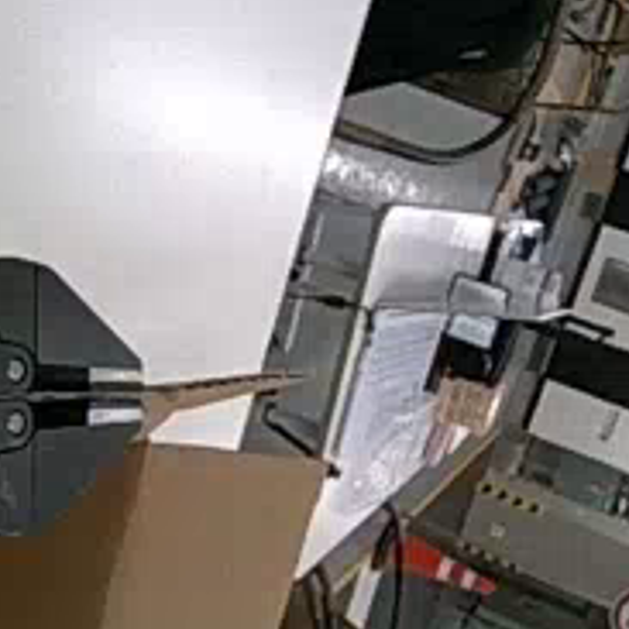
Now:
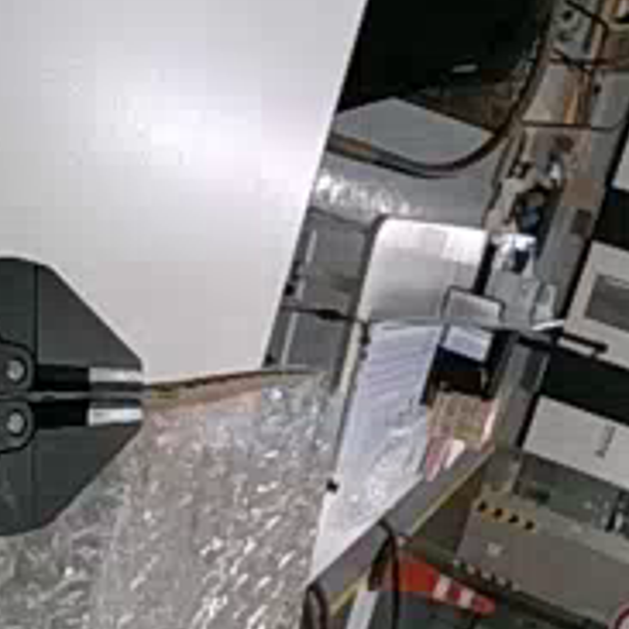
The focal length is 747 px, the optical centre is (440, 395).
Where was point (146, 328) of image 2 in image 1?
[146, 327]
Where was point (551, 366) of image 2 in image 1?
[558, 350]
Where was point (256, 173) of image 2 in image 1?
[260, 168]
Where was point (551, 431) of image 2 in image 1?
[557, 414]
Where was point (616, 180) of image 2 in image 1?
[627, 163]
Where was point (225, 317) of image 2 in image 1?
[228, 312]
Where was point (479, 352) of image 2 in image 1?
[484, 339]
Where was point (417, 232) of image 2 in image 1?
[423, 218]
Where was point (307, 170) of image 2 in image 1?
[312, 164]
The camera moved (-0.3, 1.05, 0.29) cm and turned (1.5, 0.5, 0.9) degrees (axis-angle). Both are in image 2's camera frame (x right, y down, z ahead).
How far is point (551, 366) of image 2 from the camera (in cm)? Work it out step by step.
Match in image 1: (558, 350)
Lens distortion: small
Without the rotation = (558, 350) rotated by (-1.5, -0.5, -0.9) degrees = (551, 368)
Disparity in y = 368 - 366 = 2 px, too small to triangulate
Depth ≈ 1020.7 cm
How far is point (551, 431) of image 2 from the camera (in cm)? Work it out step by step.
Match in image 1: (557, 414)
Lens distortion: small
Without the rotation = (557, 414) rotated by (-1.5, -0.5, -0.9) degrees = (551, 432)
Disparity in y = 432 - 431 = 1 px, too small to triangulate
Depth ≈ 1029.6 cm
